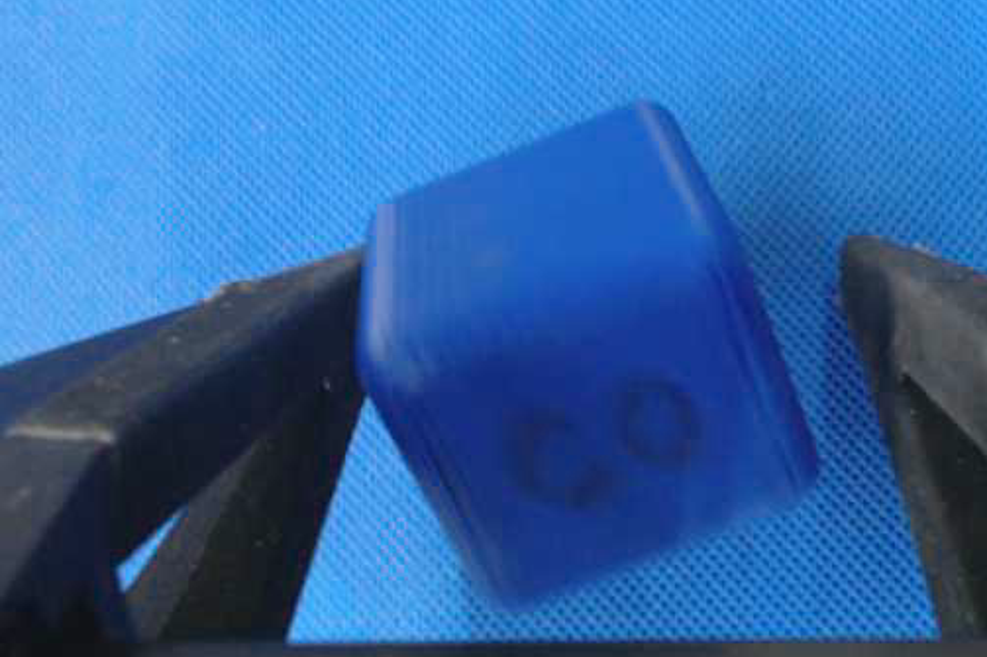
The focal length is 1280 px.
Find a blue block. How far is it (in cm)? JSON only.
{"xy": [573, 371], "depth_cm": 12.2}
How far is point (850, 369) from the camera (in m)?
0.176
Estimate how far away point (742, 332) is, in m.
0.124
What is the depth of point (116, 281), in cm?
18.8
